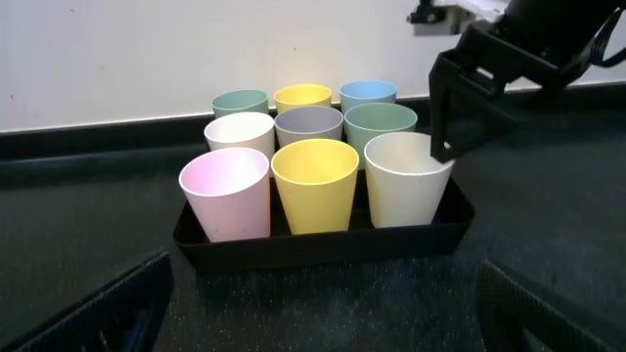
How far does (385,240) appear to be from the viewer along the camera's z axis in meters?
0.271

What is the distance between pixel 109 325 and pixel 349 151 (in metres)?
0.232

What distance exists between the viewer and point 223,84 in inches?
18.22

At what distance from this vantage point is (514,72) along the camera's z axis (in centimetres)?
19.7

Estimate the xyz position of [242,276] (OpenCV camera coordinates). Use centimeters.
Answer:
(-5.7, 8.9, 28.3)

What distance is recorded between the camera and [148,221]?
35.7 centimetres

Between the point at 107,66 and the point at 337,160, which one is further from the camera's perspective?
the point at 107,66

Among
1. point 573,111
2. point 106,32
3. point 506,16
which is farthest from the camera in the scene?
point 573,111

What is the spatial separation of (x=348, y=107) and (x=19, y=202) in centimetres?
44.7

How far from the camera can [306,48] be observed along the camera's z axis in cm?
43.8

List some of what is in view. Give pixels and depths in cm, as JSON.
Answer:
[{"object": "black tray", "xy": [323, 248], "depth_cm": 27.3}, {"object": "cream cup", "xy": [406, 181], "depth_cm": 24.7}]

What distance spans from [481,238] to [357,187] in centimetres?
12.7

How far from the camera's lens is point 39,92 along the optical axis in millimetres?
462

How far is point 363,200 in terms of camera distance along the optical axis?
0.339 meters

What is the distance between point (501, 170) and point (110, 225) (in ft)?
1.541

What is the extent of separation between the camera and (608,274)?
25.6cm

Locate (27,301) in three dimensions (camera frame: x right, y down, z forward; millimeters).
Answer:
(-245, 110, 277)

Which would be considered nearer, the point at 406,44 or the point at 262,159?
the point at 262,159
